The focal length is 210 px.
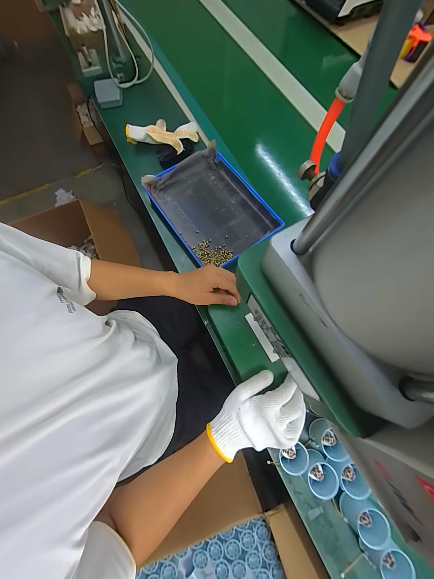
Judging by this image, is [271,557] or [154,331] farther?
[271,557]

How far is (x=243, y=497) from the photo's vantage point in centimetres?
64.6

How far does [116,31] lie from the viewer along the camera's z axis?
67.4 cm

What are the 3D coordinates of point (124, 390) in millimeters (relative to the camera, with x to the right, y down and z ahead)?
(-138, 150, 313)

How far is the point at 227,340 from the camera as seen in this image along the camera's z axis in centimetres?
41.9

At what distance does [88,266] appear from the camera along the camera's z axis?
42.9 centimetres

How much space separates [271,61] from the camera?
74.6cm

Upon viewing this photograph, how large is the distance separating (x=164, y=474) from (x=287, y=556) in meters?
0.637

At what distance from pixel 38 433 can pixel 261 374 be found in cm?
30.4

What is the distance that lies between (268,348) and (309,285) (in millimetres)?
315

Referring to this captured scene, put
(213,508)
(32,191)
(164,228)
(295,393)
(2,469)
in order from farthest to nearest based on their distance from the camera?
(32,191), (213,508), (164,228), (295,393), (2,469)

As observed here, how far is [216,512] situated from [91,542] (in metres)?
0.514

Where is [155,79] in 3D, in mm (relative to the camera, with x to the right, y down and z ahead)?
(-218, -747, 750)

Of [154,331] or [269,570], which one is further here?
[269,570]

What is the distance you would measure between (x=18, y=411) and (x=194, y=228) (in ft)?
1.556

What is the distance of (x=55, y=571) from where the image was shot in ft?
0.543

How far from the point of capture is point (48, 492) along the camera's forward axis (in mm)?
177

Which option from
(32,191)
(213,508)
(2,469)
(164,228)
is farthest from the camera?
(32,191)

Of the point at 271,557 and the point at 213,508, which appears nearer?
the point at 213,508

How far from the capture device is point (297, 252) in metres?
0.116

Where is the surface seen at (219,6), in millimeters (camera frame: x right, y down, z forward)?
(8, -1112, 828)

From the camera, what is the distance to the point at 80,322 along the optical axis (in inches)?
10.96

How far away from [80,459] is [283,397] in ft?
0.932
